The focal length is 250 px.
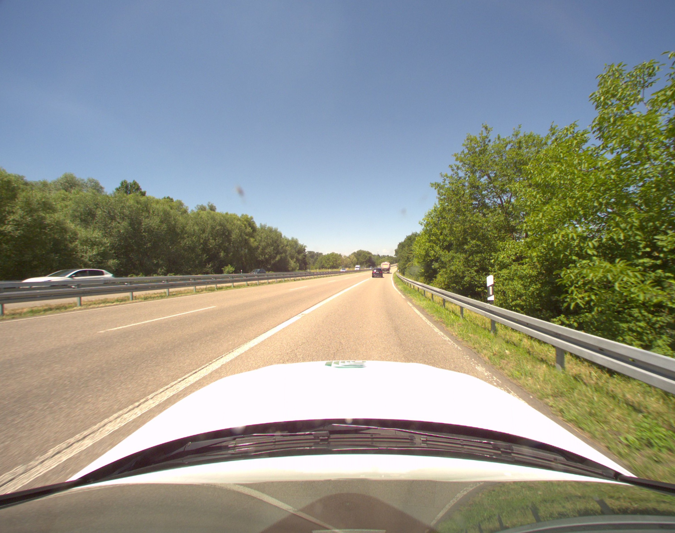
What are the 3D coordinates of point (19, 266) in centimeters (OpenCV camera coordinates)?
(-2472, 13, 1937)

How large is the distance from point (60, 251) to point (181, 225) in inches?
631

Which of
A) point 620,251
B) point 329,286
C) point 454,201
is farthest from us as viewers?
point 329,286

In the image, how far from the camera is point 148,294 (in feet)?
44.2

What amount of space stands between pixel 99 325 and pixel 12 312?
5.17 m

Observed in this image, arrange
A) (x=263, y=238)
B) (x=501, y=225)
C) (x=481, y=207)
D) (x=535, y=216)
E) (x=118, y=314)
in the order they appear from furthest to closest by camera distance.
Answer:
(x=263, y=238), (x=481, y=207), (x=501, y=225), (x=118, y=314), (x=535, y=216)

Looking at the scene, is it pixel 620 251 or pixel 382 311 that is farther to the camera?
pixel 382 311

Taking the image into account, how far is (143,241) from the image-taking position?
31.7 metres

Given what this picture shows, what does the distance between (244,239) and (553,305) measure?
61617 mm

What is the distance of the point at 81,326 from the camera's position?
6.29 m

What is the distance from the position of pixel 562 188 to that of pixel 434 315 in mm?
4612

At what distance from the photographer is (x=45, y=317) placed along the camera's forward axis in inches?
293

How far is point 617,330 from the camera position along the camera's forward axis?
13.0 feet

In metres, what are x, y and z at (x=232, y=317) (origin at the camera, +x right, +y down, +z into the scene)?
(-3.22, 1.54, 7.41)

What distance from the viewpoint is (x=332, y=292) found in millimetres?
15502

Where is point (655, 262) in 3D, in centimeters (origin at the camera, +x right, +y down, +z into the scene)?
(621, -4, 502)

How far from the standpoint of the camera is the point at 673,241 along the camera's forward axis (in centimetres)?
397

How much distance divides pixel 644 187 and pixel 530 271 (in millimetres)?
2346

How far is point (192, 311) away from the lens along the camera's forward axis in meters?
8.37

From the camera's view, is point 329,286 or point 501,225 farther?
point 329,286

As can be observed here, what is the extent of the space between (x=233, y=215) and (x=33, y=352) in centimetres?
6193

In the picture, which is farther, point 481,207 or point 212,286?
point 212,286

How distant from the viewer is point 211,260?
44407mm
